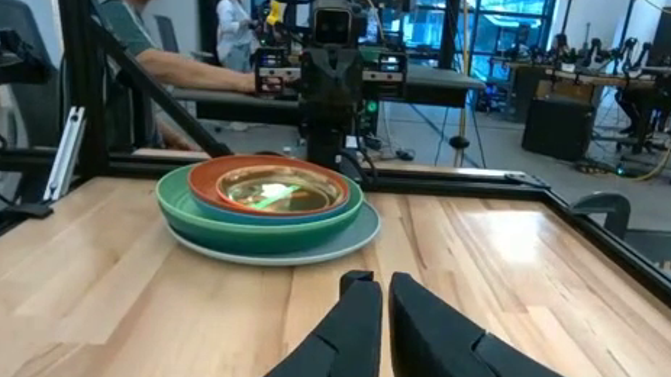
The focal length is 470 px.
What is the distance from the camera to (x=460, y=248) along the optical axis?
567mm

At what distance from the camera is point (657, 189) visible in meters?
3.631

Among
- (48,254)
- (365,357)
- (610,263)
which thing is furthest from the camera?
(610,263)

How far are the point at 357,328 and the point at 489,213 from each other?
64.5cm

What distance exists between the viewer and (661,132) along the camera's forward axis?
164.22 inches

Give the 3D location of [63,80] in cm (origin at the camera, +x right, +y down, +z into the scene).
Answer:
(-39.6, -15.6, 69.5)

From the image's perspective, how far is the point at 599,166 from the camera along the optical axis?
13.112ft

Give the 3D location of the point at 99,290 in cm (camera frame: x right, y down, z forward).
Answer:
(-21.8, 9.4, 43.3)

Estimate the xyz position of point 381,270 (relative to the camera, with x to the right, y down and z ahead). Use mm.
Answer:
(50, 88, 503)

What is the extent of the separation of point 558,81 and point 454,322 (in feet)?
16.235

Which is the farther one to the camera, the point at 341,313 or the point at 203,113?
the point at 203,113

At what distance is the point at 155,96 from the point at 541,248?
57.4cm

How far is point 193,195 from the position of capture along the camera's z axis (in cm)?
52.4

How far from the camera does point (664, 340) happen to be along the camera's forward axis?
0.406 metres

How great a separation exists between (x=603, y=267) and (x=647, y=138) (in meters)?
4.428

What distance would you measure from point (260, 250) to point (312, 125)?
29.6 centimetres

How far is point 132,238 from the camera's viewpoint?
54.2 cm

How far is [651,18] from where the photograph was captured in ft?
13.896

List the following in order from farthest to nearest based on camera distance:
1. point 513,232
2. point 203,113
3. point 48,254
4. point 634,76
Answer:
point 634,76 > point 203,113 > point 513,232 > point 48,254

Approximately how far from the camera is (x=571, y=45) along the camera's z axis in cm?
469.7

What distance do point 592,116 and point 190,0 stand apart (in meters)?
3.941

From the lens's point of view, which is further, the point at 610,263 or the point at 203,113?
the point at 203,113

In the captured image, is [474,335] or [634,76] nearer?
[474,335]
